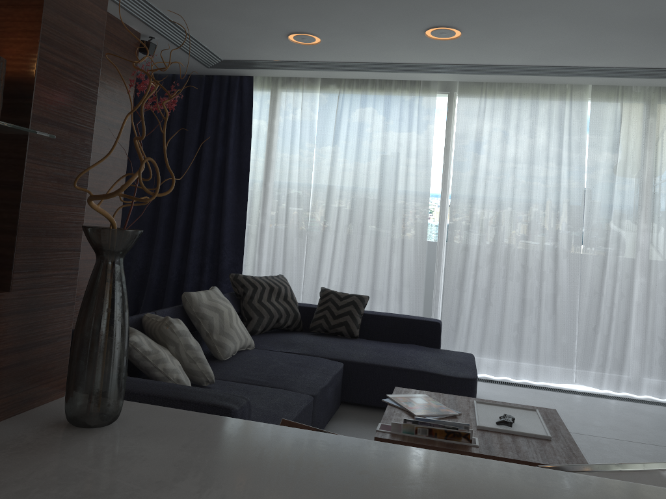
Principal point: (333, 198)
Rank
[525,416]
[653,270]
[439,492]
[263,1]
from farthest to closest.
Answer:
1. [653,270]
2. [263,1]
3. [525,416]
4. [439,492]

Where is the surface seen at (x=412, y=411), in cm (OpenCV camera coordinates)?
(35, 96, 257)

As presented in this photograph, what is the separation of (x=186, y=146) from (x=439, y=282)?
2740 millimetres

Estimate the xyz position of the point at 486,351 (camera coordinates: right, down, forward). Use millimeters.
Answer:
(1324, 1323, 4947)

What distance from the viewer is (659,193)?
15.7 feet

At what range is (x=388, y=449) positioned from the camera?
0.99 m

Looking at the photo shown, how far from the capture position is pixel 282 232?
216 inches

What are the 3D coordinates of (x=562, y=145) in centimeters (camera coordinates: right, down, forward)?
(196, -45, 491)

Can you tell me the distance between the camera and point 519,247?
4973 millimetres

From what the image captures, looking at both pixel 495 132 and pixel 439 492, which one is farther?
pixel 495 132

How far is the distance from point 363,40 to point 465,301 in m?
2.41

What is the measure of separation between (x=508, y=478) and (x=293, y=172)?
4.65 metres

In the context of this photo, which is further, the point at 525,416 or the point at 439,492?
the point at 525,416

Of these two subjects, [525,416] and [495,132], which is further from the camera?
[495,132]

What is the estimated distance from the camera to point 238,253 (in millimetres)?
5471

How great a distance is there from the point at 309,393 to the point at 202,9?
2.58 m

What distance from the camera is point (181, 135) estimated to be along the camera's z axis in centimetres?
571

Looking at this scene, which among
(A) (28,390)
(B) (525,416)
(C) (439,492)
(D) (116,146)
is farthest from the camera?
(D) (116,146)

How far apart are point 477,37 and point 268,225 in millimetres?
2613

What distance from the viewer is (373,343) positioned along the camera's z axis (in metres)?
4.25

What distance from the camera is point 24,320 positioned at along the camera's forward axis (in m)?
1.01

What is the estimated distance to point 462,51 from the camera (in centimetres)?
429

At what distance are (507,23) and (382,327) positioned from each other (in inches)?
95.3
